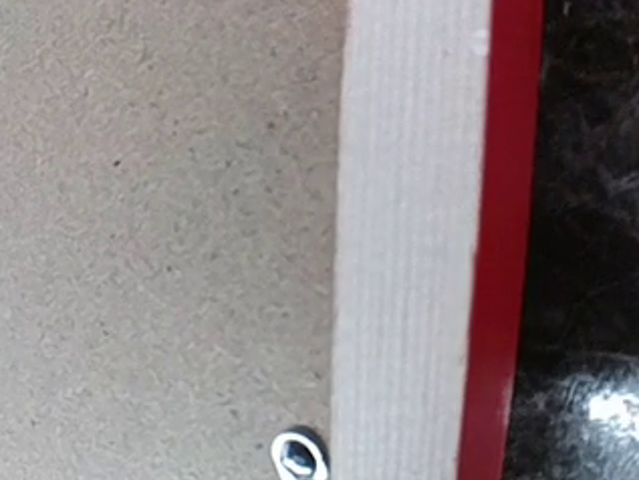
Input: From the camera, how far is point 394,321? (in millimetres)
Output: Approximately 69 mm.
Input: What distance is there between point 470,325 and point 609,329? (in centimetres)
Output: Approximately 5.4 cm.
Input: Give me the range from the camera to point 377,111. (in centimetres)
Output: Approximately 6.7 cm.
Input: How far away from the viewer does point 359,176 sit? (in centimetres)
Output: Approximately 6.9 cm.
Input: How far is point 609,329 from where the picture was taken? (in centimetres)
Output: Approximately 10.8 cm.
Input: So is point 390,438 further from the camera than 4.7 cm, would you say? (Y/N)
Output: Y.
